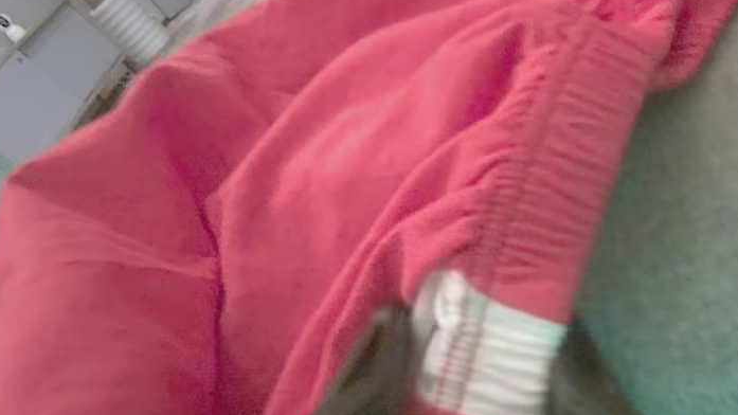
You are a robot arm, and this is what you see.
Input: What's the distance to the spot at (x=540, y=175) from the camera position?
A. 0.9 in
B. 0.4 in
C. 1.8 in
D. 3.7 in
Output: D. 3.7 in
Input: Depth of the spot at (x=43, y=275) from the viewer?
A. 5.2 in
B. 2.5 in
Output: A. 5.2 in
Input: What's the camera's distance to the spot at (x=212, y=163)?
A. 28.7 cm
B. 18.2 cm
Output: B. 18.2 cm
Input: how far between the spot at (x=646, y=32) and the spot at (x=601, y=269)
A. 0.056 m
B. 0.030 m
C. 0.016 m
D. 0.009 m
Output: A. 0.056 m
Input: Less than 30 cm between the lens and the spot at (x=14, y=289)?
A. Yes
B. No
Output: A. Yes
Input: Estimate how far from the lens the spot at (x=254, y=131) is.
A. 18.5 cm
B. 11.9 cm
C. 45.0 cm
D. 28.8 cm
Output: A. 18.5 cm
